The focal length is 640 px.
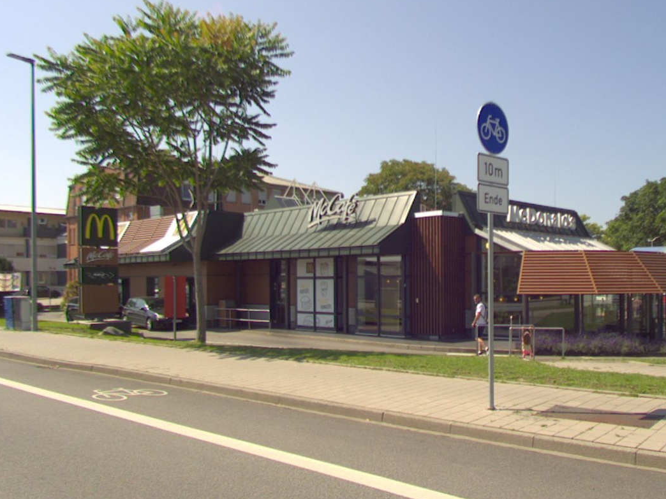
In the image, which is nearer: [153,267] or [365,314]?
[365,314]

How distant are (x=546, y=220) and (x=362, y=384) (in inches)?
741

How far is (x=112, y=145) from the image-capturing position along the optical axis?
15.5 m

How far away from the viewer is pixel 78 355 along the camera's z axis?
1540 centimetres

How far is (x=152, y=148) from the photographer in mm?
16046

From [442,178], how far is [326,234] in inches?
1719

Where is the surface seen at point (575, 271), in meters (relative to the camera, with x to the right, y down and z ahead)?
(7.99, 0.67, 20.13)

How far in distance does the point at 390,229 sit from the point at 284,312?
8.19m

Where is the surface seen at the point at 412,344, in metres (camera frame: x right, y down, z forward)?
(2.79, 3.21, 21.91)

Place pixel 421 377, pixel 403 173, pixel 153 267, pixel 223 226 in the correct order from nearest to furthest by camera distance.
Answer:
pixel 421 377
pixel 223 226
pixel 153 267
pixel 403 173

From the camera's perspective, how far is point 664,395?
7362 mm

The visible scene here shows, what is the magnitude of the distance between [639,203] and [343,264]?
30.9 metres

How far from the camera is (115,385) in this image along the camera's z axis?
36.8 feet

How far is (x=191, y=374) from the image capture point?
11515mm

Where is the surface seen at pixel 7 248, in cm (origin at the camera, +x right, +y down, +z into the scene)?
(-3808, 2, 8062)

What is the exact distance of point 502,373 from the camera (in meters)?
9.52

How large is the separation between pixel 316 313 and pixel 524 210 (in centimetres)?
941

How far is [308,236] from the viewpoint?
26702 mm

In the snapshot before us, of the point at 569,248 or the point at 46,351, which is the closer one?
the point at 46,351

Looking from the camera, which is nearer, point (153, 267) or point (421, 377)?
point (421, 377)

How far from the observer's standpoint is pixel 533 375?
30.7 feet

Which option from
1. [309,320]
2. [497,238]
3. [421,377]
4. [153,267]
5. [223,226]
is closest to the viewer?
[421,377]

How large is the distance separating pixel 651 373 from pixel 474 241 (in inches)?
517
